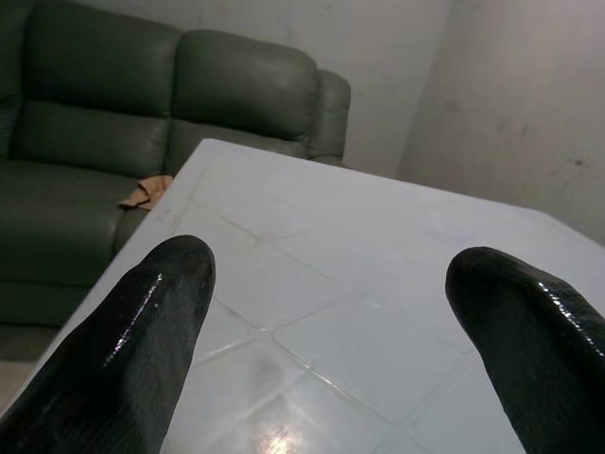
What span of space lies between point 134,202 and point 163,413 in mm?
1033

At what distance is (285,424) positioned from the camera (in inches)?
8.76

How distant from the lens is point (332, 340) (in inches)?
11.89

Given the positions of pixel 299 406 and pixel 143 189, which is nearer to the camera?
pixel 299 406

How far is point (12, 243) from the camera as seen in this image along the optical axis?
880 mm

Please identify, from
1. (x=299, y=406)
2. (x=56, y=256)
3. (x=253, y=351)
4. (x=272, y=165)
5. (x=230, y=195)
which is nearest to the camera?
(x=299, y=406)

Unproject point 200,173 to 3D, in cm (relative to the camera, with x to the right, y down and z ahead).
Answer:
(-16.5, -7.6, 58.6)

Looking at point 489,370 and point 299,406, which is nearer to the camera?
point 489,370

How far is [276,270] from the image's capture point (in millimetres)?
376

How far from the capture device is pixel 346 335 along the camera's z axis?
31.1cm

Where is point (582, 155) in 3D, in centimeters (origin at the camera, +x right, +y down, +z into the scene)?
(65.7, -16.1, 91.3)

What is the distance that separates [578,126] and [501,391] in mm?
1089

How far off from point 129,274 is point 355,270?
1.158ft

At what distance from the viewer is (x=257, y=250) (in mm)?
405

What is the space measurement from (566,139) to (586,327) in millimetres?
1103

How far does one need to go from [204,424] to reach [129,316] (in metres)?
0.176

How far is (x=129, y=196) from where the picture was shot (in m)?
1.047

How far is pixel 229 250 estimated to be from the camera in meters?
0.390

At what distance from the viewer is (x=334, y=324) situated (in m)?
0.320

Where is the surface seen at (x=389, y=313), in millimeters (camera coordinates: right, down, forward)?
(76, 84, 355)

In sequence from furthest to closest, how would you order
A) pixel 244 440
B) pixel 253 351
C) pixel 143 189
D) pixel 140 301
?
pixel 143 189
pixel 253 351
pixel 244 440
pixel 140 301

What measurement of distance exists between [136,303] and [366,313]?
0.299 metres

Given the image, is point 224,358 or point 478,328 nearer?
point 478,328
